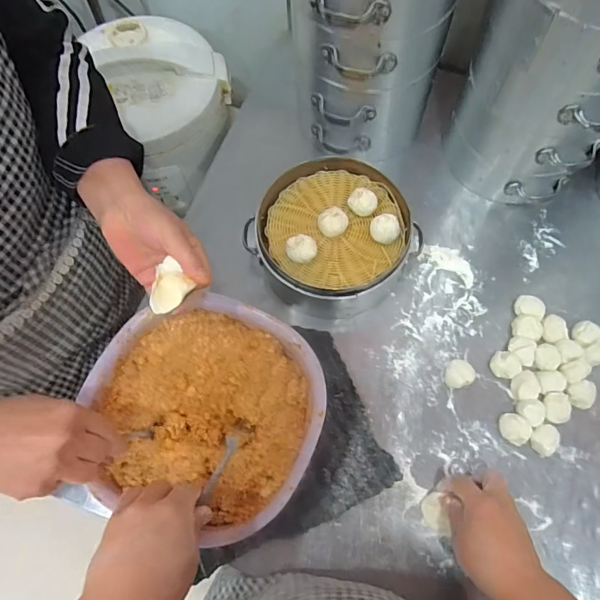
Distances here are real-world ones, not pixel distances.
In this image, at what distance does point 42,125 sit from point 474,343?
0.547 metres

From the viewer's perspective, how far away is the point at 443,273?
60.0 centimetres

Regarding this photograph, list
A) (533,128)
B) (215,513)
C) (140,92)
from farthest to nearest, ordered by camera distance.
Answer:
(140,92) → (533,128) → (215,513)

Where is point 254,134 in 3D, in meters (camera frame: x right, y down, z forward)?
(-0.067, -0.248, 0.689)

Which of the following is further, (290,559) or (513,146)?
(513,146)

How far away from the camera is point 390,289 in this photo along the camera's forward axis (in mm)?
589

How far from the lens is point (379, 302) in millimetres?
585

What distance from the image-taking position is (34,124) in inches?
18.13

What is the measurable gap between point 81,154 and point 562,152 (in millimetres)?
568

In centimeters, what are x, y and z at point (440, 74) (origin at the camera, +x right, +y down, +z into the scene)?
(23.8, -37.7, 76.5)

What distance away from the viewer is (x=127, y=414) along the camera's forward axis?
0.462 m

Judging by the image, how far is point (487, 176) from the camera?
0.652 m

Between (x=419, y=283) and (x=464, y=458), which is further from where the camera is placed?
(x=419, y=283)

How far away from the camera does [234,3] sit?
2.658 ft

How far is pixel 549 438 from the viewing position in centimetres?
49.3

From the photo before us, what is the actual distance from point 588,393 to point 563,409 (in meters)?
0.037

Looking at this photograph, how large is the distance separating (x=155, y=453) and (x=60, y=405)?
0.118 meters

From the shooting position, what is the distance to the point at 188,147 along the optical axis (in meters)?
0.724

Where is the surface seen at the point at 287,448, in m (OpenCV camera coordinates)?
(-0.012, 0.150, 0.441)

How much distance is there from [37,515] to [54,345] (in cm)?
105.3

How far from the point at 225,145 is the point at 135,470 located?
481 millimetres

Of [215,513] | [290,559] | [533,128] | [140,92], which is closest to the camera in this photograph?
[215,513]

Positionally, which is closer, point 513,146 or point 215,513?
point 215,513
